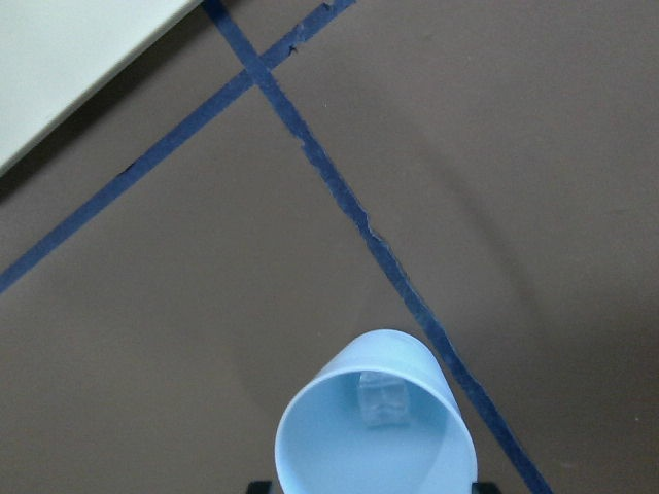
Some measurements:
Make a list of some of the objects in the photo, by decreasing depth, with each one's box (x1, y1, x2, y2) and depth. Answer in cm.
white board: [0, 0, 199, 175], 27.2 cm
blue tape: [204, 0, 552, 494], 25.2 cm
clear plastic cube: [357, 372, 411, 427], 24.9 cm
blue tape: [0, 0, 354, 293], 24.3 cm

